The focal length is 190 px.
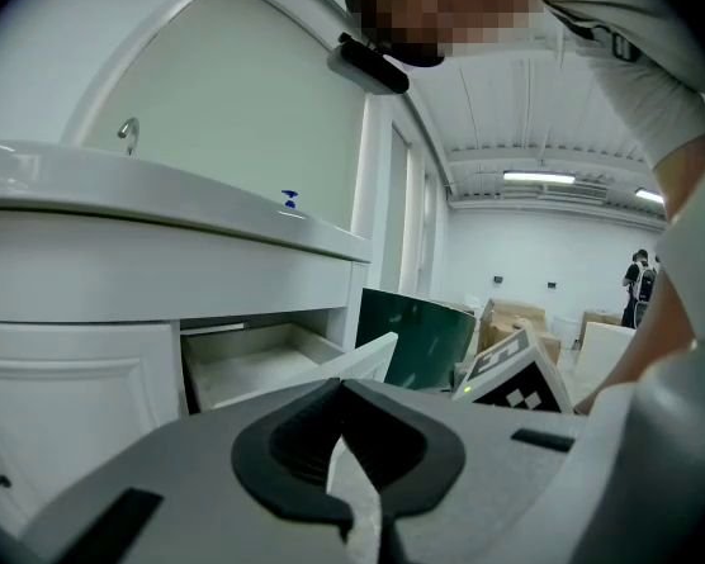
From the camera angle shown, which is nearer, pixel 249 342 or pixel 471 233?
pixel 249 342

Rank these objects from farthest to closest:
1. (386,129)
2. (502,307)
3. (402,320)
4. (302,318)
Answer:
(502,307) > (386,129) > (402,320) > (302,318)

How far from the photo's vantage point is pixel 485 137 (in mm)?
2104

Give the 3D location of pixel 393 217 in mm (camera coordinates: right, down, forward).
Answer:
(461, -723, 2066)

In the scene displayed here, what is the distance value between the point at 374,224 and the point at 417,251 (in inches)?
42.71

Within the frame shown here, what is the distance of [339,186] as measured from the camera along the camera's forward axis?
1.33 m

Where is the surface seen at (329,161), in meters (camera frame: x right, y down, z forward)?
(-0.157, -0.852, 1.222)

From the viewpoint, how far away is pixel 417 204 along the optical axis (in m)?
2.29

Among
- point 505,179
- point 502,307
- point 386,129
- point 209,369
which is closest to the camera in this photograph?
point 209,369

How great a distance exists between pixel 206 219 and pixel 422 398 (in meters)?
0.22

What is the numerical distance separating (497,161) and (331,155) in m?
2.89

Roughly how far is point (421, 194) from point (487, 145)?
151.0cm

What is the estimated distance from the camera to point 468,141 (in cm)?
230.1

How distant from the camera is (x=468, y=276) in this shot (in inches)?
134.78

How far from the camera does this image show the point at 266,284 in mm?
231

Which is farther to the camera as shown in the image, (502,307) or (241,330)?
(502,307)

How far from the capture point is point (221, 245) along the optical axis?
178 millimetres

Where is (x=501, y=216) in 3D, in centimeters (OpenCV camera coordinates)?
(284.2, -128.0, 307.8)

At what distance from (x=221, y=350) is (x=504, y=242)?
424.9 centimetres

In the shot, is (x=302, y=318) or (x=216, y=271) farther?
(x=302, y=318)

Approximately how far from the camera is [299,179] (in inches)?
41.09

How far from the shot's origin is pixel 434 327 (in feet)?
1.79

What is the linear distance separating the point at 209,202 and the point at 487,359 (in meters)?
0.29
